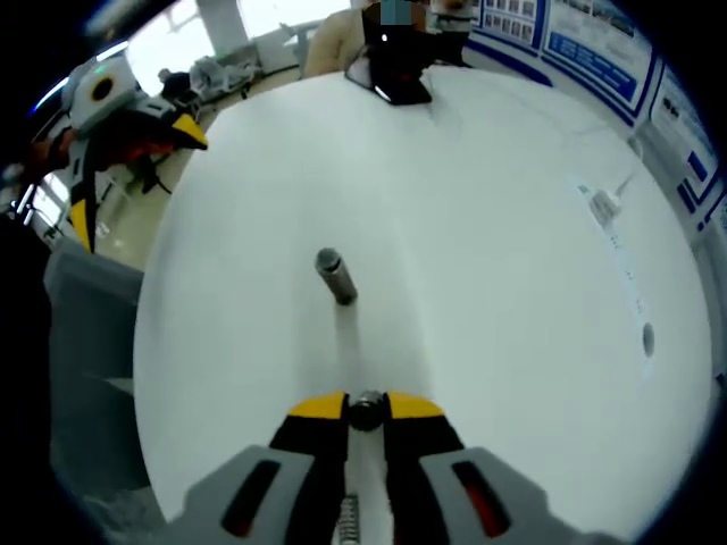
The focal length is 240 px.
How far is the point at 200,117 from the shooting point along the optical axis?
7.444 feet

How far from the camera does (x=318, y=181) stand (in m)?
0.22

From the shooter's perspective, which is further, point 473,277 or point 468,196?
point 468,196

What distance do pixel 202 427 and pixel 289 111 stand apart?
0.45 metres

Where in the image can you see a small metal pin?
[366, 411]

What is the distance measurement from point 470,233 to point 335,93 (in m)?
0.36

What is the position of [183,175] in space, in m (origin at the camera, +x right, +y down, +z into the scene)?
(-0.309, -0.178, 0.281)

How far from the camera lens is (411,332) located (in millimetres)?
157

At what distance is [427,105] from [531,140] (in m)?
0.17

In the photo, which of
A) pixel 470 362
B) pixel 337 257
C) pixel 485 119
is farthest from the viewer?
pixel 485 119

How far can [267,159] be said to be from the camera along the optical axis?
254 millimetres

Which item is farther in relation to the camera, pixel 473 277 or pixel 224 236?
pixel 224 236

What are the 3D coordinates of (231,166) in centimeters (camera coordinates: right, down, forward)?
(-18.8, -15.9, 26.2)

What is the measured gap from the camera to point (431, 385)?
141 mm

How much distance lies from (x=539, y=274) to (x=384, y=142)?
21.5 centimetres

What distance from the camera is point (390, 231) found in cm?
19.1

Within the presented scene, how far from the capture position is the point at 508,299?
6.24 inches

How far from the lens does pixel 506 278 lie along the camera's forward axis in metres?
0.17
